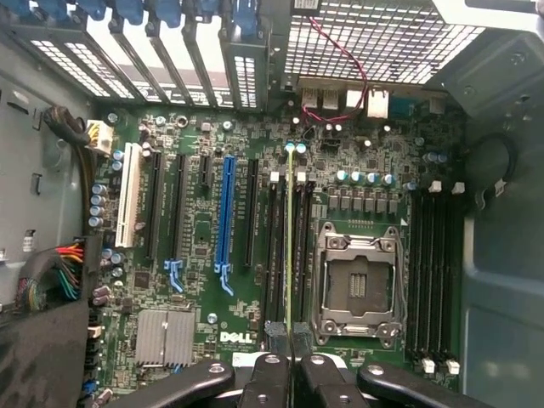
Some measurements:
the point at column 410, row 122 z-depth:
30 centimetres
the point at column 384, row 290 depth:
28 centimetres
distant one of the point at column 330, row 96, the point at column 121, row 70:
the point at column 330, row 96
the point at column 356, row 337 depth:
28 centimetres
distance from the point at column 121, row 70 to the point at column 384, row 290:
27 centimetres
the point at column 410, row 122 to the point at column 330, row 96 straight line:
8 centimetres
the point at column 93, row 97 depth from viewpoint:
28 centimetres
